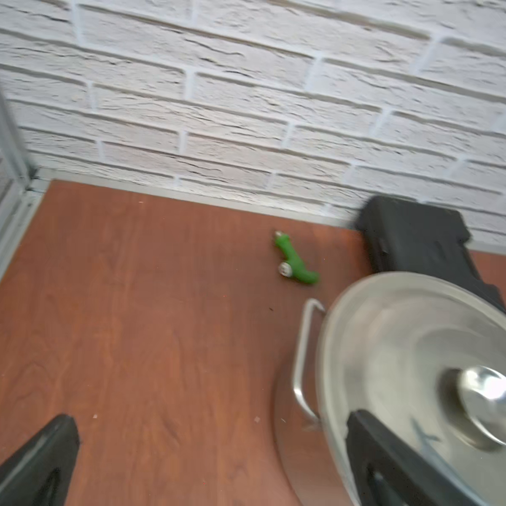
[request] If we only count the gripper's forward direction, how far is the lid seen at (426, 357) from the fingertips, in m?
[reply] 0.131 m in the pointing direction.
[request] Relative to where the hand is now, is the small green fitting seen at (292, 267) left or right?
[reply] It's right for the small green fitting seen at (292, 267).
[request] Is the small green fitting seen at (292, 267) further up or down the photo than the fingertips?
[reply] The small green fitting seen at (292, 267) is further up in the photo.
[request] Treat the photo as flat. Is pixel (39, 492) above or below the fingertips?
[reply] In the photo, pixel (39, 492) is below the fingertips.
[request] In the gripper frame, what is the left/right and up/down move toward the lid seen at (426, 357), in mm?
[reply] To center the lid seen at (426, 357) on the tool axis, the gripper moves 194 mm to the right and 103 mm down.
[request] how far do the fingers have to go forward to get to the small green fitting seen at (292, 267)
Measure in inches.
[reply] About 14.4 in, forward only.
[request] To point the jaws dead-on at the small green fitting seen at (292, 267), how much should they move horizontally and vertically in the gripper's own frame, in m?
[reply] Aligning the claw with the small green fitting seen at (292, 267) in the gripper's frame takes 0.133 m to the right and 0.143 m down.
